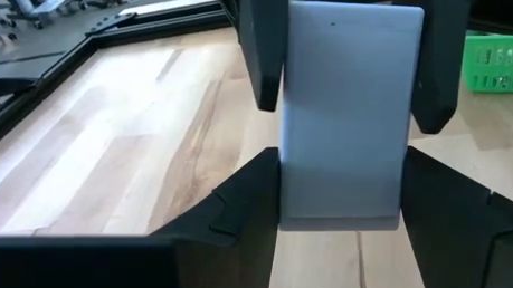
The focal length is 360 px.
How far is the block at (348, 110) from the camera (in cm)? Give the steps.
Actual size ≈ 5.7 cm
Opposite edges: (339, 229), (357, 5)
Size in pixels = √((357 - 339)² + (229 - 5)²) = 225 px
Distance = focal length · actual size / size in pixels = 360 · 5.7 / 225 = 9.1 cm
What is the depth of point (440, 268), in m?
0.077
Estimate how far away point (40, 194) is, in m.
0.290
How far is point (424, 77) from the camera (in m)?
0.087
